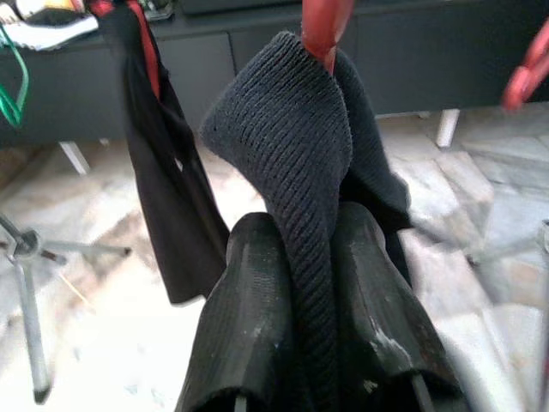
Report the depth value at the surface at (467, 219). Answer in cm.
103.3 cm
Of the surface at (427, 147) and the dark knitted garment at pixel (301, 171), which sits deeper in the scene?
The surface at (427, 147)
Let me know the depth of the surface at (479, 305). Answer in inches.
33.0 in
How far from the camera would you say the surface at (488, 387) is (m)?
0.711 m
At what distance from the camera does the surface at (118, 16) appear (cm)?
36.3 cm
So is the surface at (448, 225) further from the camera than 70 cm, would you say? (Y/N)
Y
